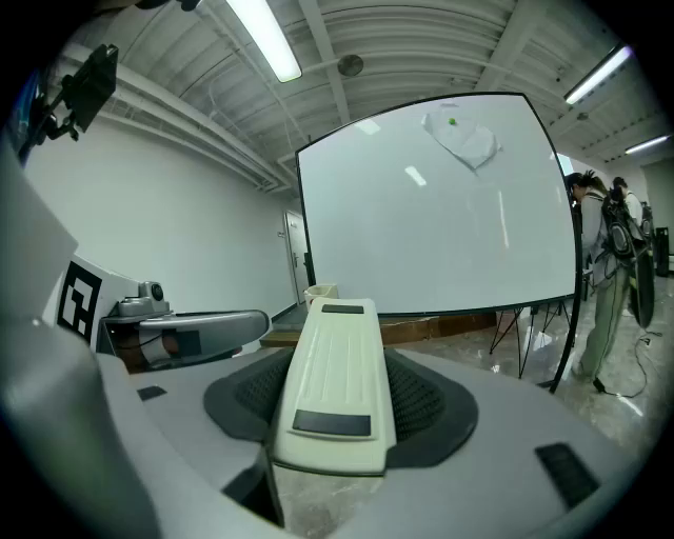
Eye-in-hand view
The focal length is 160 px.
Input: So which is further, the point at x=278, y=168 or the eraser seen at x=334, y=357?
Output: The point at x=278, y=168 lies farther out.
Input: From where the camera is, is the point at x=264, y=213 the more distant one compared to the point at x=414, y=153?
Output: Yep
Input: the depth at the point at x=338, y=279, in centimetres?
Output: It's 73.7 cm away.
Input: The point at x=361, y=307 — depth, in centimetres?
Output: Its depth is about 11.2 cm.
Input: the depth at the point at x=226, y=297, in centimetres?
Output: I'd estimate 170.9 cm.
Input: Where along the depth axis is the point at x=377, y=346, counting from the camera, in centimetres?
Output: Close to 8.9 cm.
